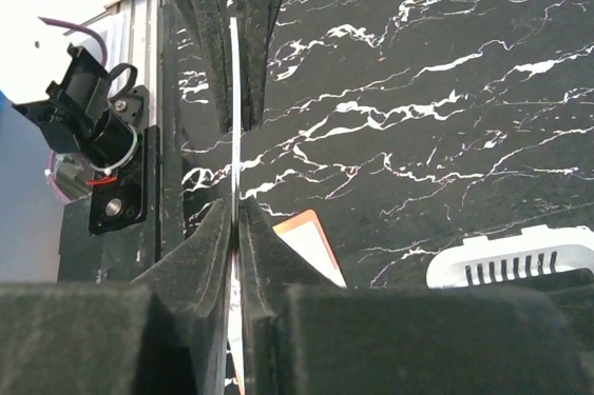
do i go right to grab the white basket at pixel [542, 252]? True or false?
true

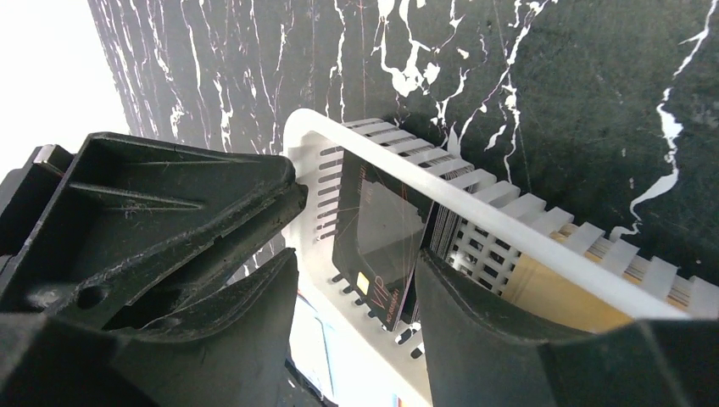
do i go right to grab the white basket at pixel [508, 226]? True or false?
true

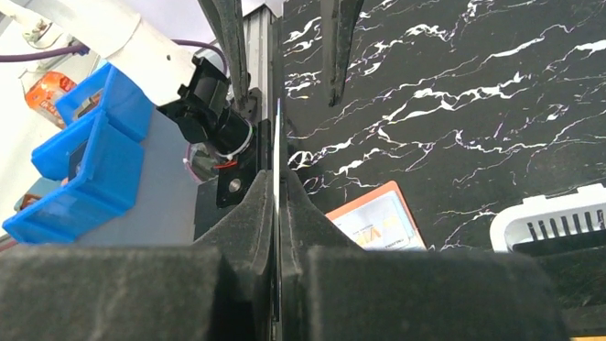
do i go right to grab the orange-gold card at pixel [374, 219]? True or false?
true

